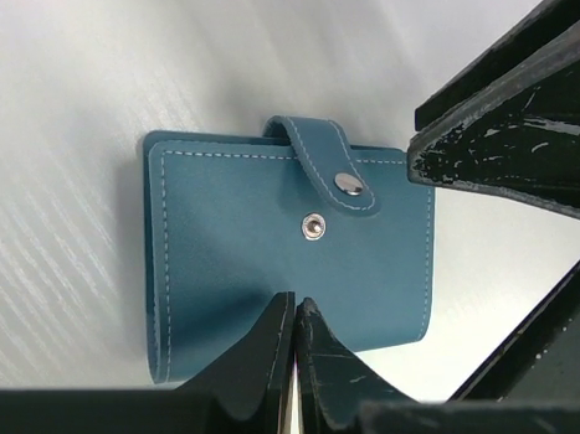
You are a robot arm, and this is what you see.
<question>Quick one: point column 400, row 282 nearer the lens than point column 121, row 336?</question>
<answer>nope</answer>
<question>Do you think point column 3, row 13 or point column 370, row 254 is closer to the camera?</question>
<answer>point column 3, row 13</answer>
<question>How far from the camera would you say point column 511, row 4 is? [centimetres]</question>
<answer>23.4 cm</answer>
